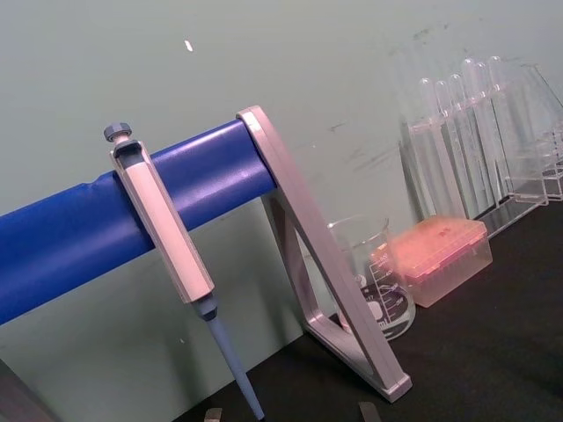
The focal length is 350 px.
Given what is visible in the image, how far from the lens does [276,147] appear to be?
0.288 metres

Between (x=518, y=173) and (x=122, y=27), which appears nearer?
(x=122, y=27)

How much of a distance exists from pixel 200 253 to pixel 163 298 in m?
0.069

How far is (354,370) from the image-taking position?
354 mm

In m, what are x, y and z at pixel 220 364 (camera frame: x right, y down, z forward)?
(-0.081, 0.205, 0.446)

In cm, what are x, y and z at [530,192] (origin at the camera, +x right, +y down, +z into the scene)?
(37.2, -1.9, 51.7)

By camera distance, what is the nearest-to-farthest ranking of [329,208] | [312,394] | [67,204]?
[67,204] → [312,394] → [329,208]

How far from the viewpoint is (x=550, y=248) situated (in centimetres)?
41.1

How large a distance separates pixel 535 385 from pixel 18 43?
22.62 inches

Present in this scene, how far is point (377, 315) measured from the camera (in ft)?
1.222

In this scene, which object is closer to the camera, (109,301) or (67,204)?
(67,204)

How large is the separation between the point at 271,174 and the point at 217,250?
0.178 meters

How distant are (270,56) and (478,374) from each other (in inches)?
16.24

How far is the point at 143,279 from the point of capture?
40.7 centimetres

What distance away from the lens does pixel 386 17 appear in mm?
497

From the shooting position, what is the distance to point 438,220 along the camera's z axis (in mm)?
477

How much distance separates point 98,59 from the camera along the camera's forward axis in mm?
381

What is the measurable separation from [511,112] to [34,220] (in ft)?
2.124

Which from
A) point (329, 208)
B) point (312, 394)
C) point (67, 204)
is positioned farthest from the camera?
point (329, 208)

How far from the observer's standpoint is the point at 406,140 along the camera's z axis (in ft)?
1.728

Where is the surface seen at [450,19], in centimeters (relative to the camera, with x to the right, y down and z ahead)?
(26.3, -29.1, 53.7)

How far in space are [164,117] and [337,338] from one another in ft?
1.085

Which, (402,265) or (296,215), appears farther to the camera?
(402,265)
